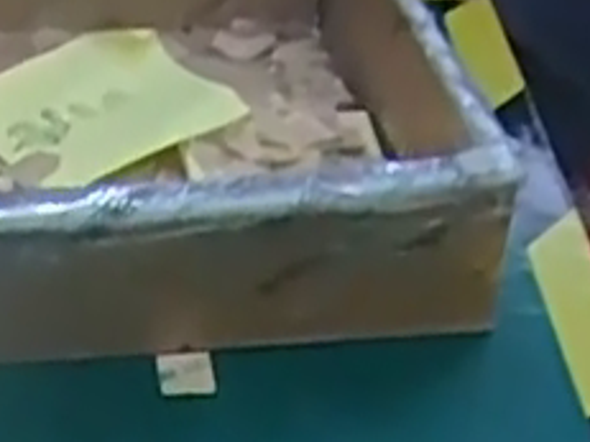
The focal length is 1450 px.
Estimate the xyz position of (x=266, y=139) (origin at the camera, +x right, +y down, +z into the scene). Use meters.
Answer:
(-0.009, -0.027, 0.477)

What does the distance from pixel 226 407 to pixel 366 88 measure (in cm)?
14.8

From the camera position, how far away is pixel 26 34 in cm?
52.3

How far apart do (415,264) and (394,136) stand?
0.099 m

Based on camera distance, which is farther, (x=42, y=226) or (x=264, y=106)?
(x=264, y=106)

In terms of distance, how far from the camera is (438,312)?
0.429m

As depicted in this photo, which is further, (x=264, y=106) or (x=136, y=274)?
(x=264, y=106)

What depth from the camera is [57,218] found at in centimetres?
36.2

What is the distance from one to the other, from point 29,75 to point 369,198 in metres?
0.150

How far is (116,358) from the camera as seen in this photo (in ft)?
1.336

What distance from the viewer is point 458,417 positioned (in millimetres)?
431

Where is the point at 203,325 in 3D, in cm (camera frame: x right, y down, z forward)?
(-2.6, 3.0, 41.1)

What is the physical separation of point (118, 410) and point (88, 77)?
135 millimetres

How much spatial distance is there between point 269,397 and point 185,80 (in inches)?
4.94

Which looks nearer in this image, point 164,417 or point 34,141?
point 164,417

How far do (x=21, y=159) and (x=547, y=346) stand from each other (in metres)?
0.172

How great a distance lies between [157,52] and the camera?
500mm

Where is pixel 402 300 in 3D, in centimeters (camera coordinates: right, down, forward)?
(3.0, 2.3, 42.0)

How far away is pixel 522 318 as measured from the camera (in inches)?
17.15

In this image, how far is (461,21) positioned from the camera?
2.078 feet

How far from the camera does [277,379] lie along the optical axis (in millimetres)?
418

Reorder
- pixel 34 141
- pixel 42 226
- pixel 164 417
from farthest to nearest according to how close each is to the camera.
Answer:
1. pixel 34 141
2. pixel 164 417
3. pixel 42 226

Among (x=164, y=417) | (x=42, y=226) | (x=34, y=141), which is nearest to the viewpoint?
(x=42, y=226)
